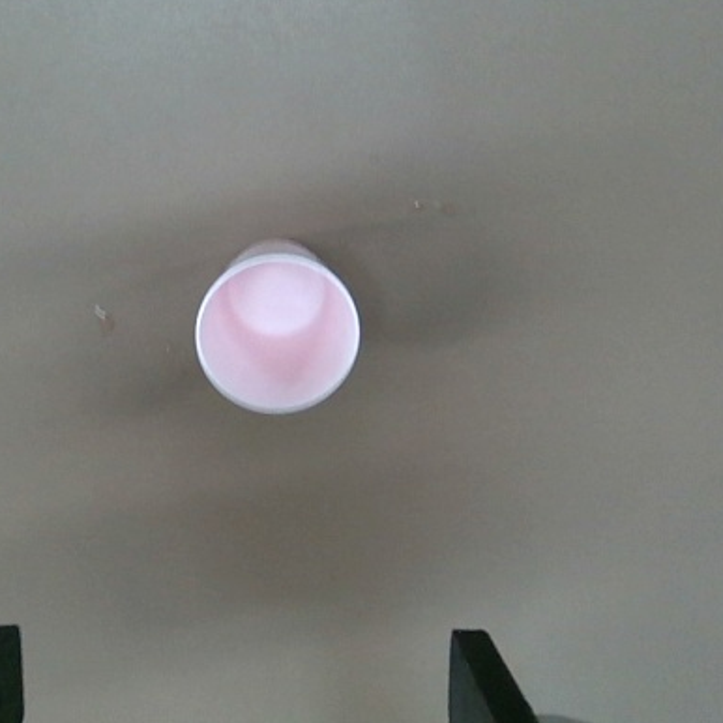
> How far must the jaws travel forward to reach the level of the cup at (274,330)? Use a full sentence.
Projected onto the approach axis, the distance from the fingertips to the cup at (274,330) comes to 10.1 in.
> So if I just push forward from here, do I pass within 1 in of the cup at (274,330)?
No
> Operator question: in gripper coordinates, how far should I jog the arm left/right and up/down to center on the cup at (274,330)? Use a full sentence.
The sideways and vertical offset from the gripper's axis to the cup at (274,330) is 0.2 in to the right and 2.5 in up.
